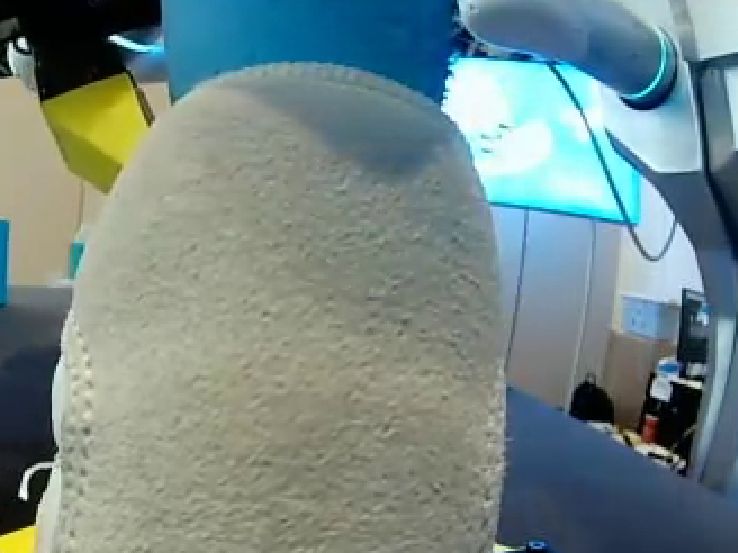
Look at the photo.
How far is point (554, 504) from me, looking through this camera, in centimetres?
21.9
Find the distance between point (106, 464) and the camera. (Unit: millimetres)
43
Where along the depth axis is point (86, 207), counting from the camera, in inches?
83.8
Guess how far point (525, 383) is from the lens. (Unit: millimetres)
2611
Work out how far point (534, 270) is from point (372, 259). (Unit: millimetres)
2670
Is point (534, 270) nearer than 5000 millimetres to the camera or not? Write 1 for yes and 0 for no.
1
